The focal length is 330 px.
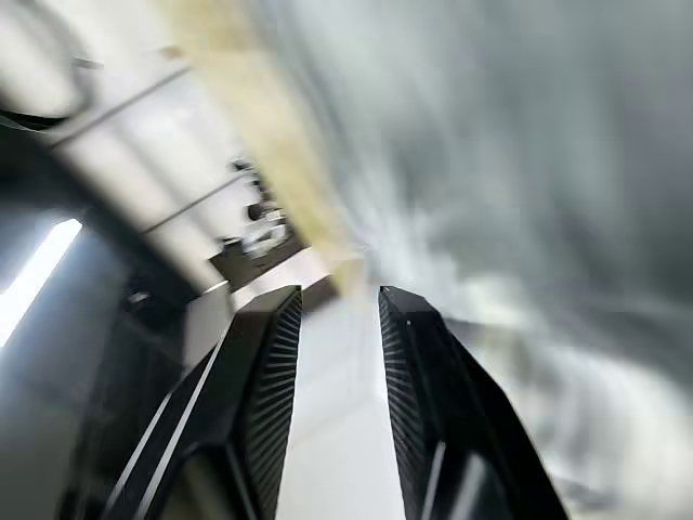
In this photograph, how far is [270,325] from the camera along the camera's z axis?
0.070 m

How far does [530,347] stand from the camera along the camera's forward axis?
0.090 meters

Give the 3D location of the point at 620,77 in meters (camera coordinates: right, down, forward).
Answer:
(0.029, -0.021, 0.034)

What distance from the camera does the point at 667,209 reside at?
0.128ft

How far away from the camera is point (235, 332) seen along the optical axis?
7.0 centimetres

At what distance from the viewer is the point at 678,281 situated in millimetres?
43

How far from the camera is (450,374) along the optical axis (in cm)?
6.2

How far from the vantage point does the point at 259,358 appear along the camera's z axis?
0.063 metres

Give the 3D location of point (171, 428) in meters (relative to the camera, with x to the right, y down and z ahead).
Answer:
(-0.031, 0.026, 0.057)

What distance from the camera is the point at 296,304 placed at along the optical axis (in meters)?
0.089

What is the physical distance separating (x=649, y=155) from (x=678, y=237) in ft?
0.038

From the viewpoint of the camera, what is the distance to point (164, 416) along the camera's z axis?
0.196ft

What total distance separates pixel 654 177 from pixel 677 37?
16mm

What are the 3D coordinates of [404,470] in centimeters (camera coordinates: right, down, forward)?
(1.2, 4.2, 7.1)

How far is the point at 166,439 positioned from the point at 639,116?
0.264 ft
